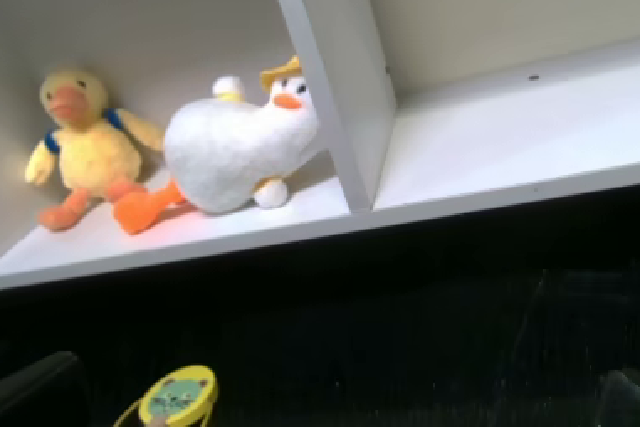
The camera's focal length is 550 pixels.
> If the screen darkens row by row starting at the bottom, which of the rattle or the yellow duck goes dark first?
the rattle
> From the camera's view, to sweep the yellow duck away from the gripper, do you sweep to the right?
no
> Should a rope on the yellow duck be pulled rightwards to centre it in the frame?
yes
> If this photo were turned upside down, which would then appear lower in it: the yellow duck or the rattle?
the yellow duck
